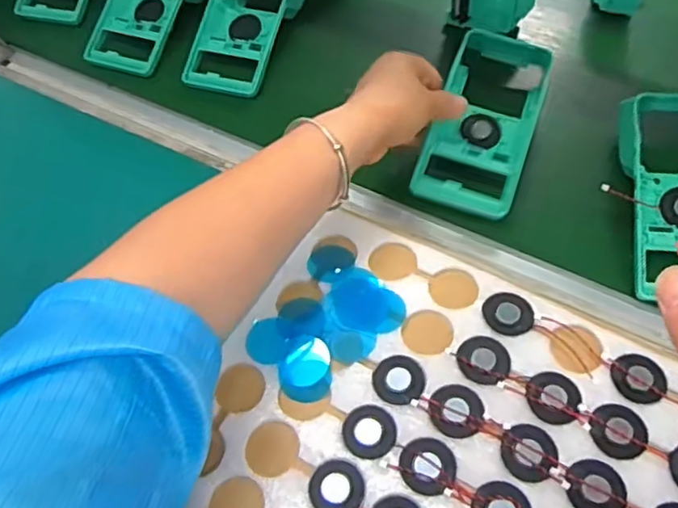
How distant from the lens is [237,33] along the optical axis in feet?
2.198

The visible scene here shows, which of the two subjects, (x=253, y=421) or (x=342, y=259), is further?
(x=342, y=259)

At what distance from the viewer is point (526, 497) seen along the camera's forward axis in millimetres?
357

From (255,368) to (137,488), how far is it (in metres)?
0.151

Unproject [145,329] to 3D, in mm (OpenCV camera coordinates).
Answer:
(-91, 36, 290)

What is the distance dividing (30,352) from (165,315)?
2.40 inches

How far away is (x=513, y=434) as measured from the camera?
37.6cm

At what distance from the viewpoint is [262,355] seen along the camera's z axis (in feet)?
1.387

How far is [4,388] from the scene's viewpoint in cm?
25.6

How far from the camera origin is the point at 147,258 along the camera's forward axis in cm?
32.9

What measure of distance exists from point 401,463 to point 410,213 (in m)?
0.237

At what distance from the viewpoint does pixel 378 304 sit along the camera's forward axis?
0.434m

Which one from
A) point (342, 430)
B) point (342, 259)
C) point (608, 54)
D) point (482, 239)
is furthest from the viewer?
point (608, 54)

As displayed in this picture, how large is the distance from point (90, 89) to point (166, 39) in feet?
0.320

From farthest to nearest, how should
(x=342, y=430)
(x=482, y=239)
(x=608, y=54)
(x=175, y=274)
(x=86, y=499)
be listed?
1. (x=608, y=54)
2. (x=482, y=239)
3. (x=342, y=430)
4. (x=175, y=274)
5. (x=86, y=499)

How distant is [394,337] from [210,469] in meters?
0.147

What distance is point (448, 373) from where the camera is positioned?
0.402m

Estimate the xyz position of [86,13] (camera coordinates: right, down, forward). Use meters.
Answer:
(-0.293, -0.279, 0.729)

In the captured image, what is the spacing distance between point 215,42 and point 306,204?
1.149 feet

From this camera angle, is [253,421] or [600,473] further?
[253,421]

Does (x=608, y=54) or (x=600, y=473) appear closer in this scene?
(x=600, y=473)

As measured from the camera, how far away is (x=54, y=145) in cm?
88.9

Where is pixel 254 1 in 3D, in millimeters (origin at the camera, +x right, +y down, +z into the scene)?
(-99, -295, 733)
